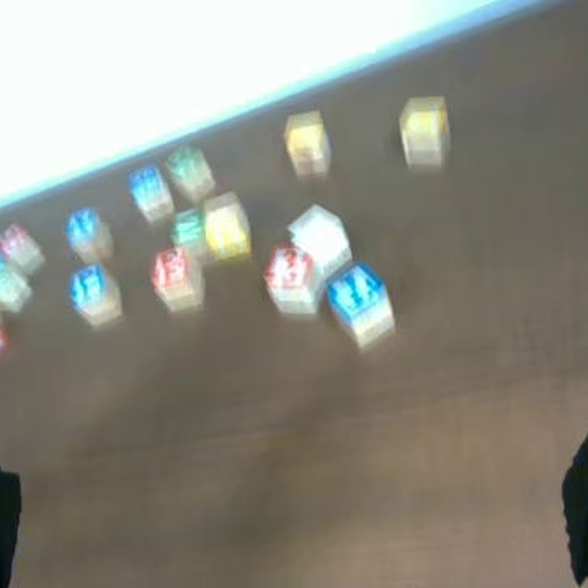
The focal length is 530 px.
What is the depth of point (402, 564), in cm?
26.9
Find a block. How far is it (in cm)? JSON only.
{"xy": [425, 120], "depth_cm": 43.4}
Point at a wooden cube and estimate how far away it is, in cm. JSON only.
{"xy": [291, 276], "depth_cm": 38.2}
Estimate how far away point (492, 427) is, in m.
0.295
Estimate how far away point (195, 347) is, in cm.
41.7
